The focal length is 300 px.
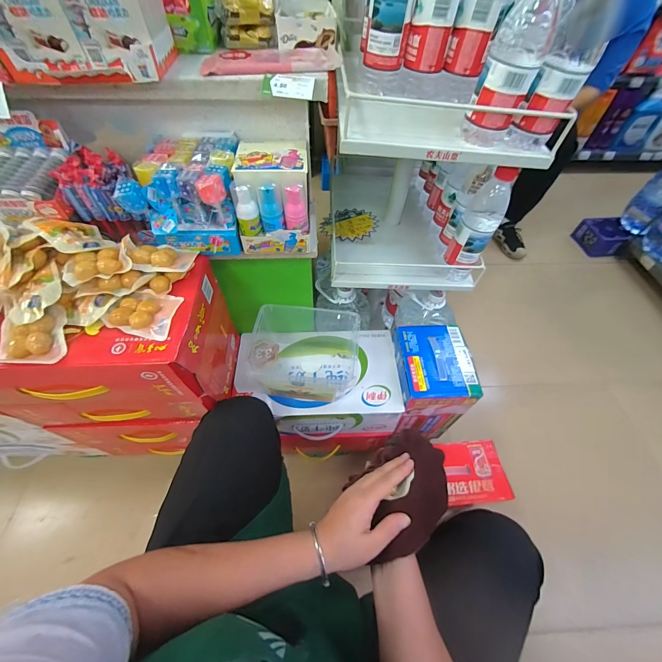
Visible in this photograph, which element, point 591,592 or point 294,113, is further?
point 591,592

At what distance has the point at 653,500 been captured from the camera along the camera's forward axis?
121.7 centimetres

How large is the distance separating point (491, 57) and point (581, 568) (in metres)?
1.937

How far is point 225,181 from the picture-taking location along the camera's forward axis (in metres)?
0.426

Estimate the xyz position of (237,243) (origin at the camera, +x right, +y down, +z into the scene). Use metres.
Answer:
(-0.149, -0.139, 0.480)

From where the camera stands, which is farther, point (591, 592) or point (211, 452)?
point (591, 592)

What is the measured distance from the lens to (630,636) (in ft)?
3.772

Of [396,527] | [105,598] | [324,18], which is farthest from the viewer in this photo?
[324,18]

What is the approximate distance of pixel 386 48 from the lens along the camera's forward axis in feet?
1.488

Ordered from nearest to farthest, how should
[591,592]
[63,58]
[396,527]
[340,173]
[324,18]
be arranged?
1. [396,527]
2. [63,58]
3. [324,18]
4. [340,173]
5. [591,592]

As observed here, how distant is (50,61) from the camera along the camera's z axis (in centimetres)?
38.7

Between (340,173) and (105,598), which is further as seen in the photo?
(340,173)

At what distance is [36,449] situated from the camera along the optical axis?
2.276ft

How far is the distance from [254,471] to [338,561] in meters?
0.210

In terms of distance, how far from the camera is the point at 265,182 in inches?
16.91

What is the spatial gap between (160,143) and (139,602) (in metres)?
0.583

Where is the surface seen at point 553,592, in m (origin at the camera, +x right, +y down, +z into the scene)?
(1.004, 1.181, 1.361)

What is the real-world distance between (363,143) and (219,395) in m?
0.477

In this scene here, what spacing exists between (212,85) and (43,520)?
107.9cm

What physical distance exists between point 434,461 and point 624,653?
1614mm

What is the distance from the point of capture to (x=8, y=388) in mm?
413

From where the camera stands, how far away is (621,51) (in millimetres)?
1114

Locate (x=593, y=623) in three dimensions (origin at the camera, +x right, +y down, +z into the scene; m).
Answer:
(1.073, 1.195, 1.233)
